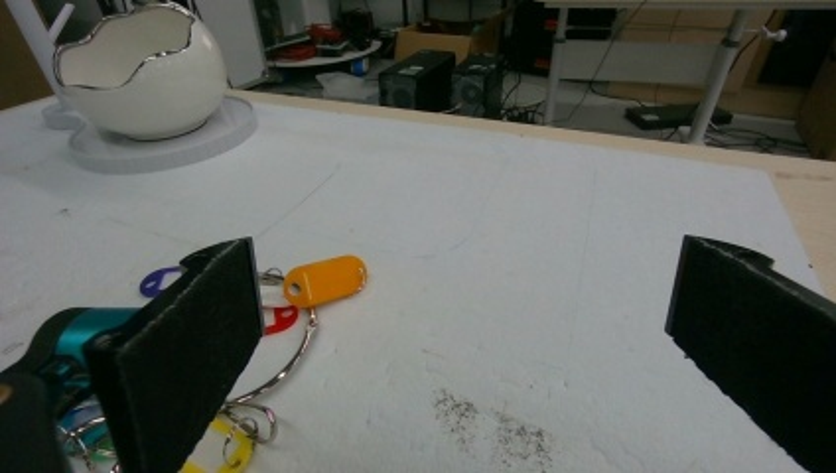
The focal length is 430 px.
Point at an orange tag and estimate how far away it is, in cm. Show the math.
Location: (324, 280)
Edge pixels: (284, 292), (366, 271)
Span in the image = √((366 − 284)² + (292 − 271)²) = 85 px
True span ≈ 4.5 cm
Distance = focal length × true span ÷ span in the image = 430 × 4.5 ÷ 85 = 22.8 cm
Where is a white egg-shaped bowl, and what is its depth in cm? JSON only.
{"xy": [140, 73], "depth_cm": 33.6}
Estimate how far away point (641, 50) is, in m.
1.615
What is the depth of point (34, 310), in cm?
23.6
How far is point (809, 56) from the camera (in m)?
1.923
